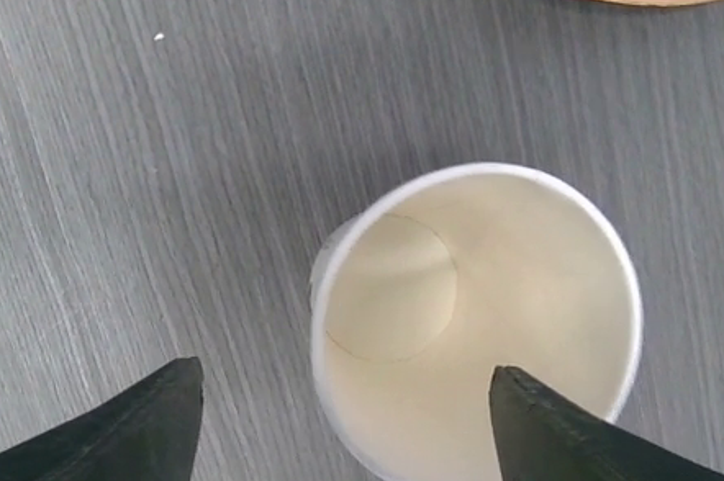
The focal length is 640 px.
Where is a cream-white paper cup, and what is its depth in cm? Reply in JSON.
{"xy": [477, 269], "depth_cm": 24.5}
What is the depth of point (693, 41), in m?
0.279
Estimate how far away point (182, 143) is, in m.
0.245
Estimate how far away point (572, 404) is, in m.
0.112
